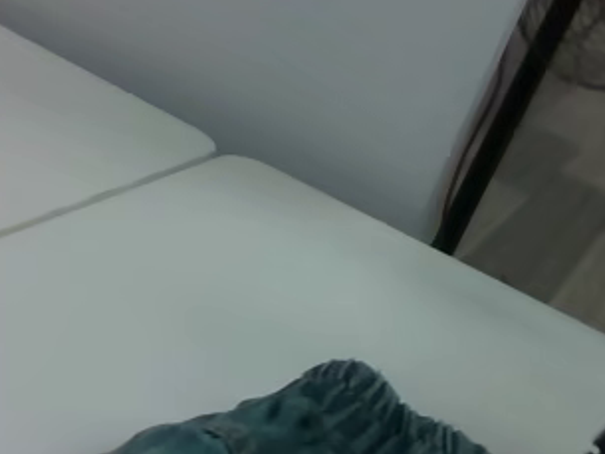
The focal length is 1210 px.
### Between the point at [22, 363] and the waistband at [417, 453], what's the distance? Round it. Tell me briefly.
Around 0.17 meters, point to point.

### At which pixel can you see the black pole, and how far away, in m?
[524, 90], 1.79 meters

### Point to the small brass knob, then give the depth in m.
I'd need a view that shows the small brass knob, and this one doesn't.

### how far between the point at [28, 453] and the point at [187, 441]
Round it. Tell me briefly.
0.06 meters

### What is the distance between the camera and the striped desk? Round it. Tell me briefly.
I can't spot any striped desk.

